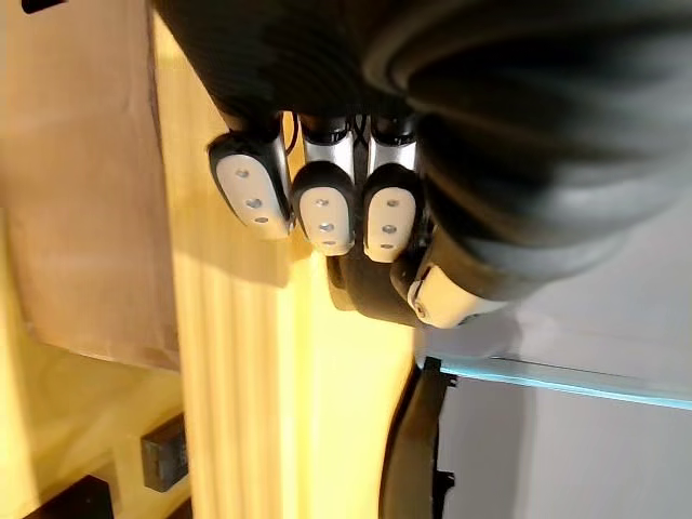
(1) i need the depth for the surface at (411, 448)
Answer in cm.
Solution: The depth is 28 centimeters.
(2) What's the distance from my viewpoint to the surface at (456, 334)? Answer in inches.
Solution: The surface at (456, 334) sits about 35 inches away.
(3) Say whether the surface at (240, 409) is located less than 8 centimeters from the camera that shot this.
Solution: No.
